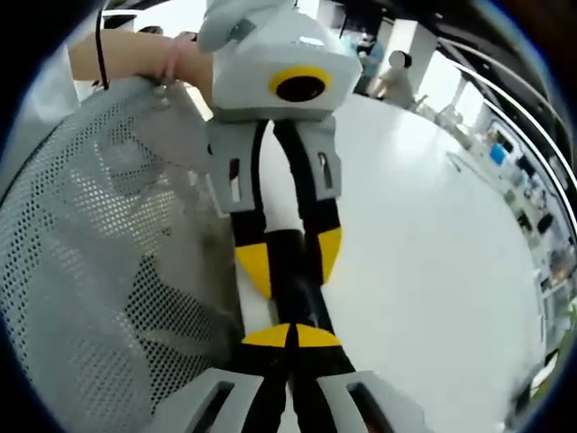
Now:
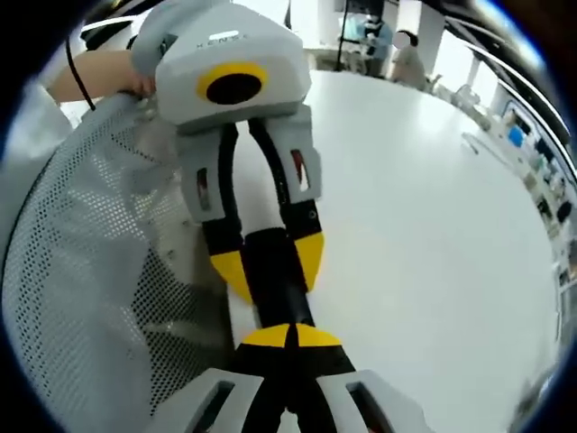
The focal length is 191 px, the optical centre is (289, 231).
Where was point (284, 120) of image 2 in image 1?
[313, 125]
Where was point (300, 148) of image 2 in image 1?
[325, 151]
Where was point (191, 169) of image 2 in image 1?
[225, 157]
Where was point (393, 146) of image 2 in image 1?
[383, 161]
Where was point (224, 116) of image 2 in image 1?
[268, 115]
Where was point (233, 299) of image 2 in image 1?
[248, 296]
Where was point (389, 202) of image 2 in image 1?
[383, 210]
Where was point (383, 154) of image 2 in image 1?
[375, 168]
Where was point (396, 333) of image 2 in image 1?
[398, 324]
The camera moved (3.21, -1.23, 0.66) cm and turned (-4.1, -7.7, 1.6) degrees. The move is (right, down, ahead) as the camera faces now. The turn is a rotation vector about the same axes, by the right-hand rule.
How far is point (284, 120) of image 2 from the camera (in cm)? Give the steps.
In image 1: (313, 125)
Lens distortion: too large to triangulate
Depth ~ 9.9 cm
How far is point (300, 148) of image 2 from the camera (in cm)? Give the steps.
In image 1: (325, 151)
Lens distortion: too large to triangulate
Depth ~ 10.7 cm
